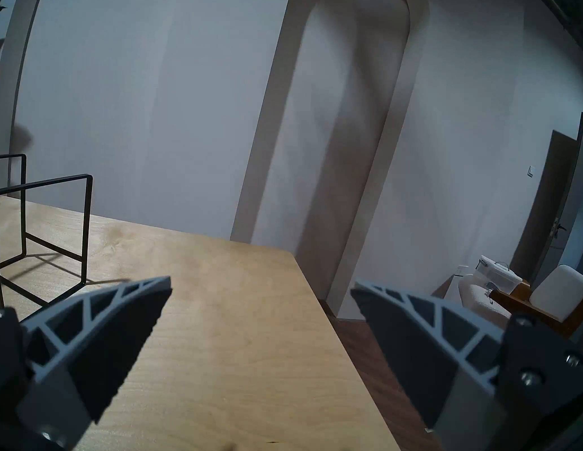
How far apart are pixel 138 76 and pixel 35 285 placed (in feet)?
4.38

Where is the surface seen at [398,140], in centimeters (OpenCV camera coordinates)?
(60.9, -47.0, 151.9)

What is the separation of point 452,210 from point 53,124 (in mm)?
2430

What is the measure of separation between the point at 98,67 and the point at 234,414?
5.242ft

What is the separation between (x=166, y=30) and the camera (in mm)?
1159

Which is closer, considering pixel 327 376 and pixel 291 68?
pixel 327 376

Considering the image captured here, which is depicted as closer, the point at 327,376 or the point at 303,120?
the point at 327,376

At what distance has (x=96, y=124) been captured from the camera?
3.994 feet

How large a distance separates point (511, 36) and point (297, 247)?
80.94 inches

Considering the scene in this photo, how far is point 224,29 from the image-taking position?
43.12 inches

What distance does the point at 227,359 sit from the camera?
27.7cm

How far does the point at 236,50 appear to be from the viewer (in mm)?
1140

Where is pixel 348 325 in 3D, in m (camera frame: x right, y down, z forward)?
(0.356, 0.628, 1.737)

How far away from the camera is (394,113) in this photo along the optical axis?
1571 millimetres

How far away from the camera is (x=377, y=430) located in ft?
0.81

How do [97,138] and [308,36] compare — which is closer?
[97,138]

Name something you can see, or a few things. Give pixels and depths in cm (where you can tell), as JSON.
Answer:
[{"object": "wooden worktop", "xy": [218, 336], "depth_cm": 30.4}, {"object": "black wire rack", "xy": [15, 223]}]

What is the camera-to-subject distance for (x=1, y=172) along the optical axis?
42.40 inches
